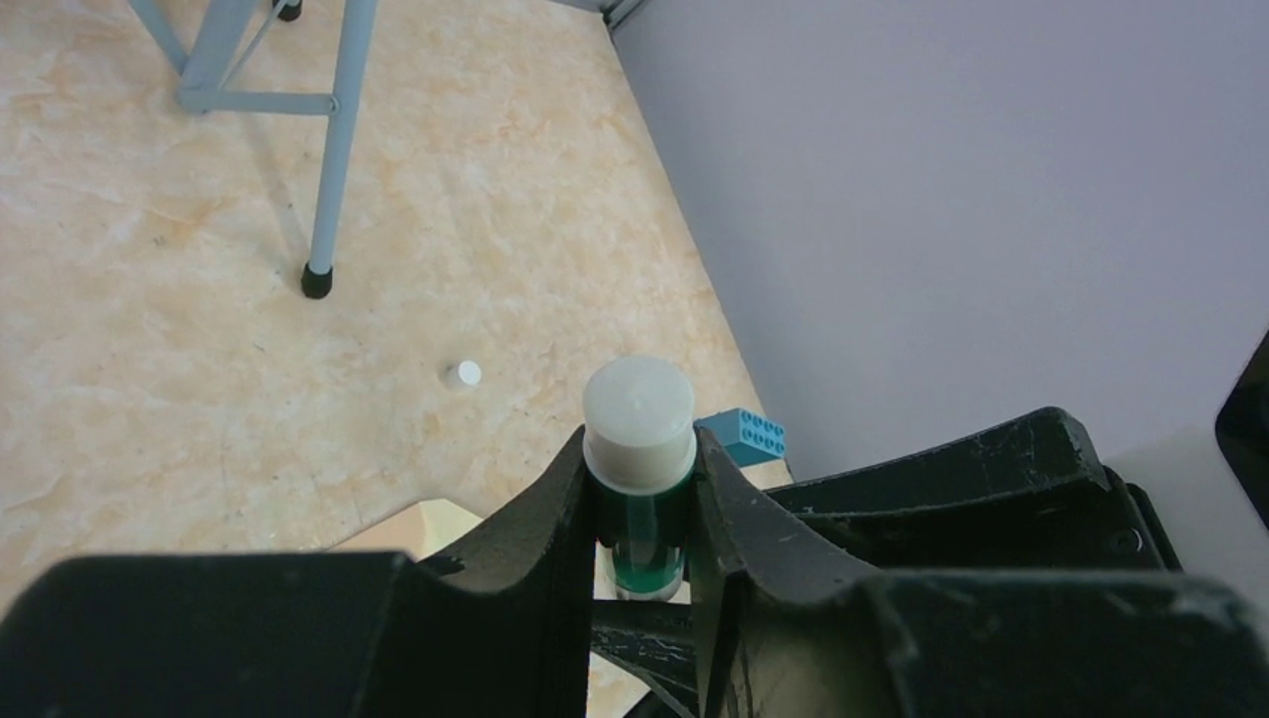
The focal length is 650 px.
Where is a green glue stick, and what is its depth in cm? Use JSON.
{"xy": [636, 397], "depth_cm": 10.5}
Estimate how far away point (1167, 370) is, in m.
0.60
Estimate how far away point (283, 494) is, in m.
0.40
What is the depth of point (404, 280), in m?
0.51
